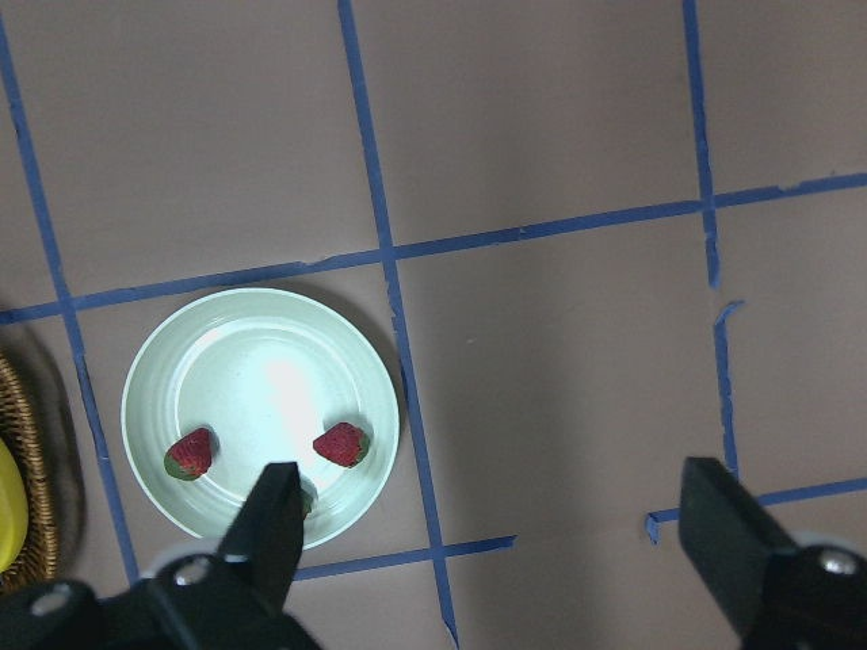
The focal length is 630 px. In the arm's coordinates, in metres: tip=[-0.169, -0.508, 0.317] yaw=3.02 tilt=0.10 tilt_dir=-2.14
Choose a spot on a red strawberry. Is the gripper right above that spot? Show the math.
Red strawberry: at (344, 443)
Going straight down, the gripper lands at: (452, 325)
Gap right in the image: about -0.079 m
Gap up in the image: about -0.080 m
Image right, in the arm's axes = (cos(yaw), sin(yaw)) = (cos(3.02), sin(3.02)) = (-0.993, 0.121)
Image up, in the arm's axes = (-sin(yaw), cos(yaw)) = (-0.121, -0.993)
Move = gap right * image right + gap up * image up = -0.079 * (-0.993, 0.121) + (-0.080) * (-0.121, -0.993) = (0.088, 0.070) m
Goal = tip + move = (-0.169, -0.508) + (0.088, 0.070) = (-0.081, -0.438) m
Length of the move = sqrt(0.088^2 + 0.070^2) = 0.112 m
Lined up (within 0.02 m)? 0.112 >= 0.02, so no
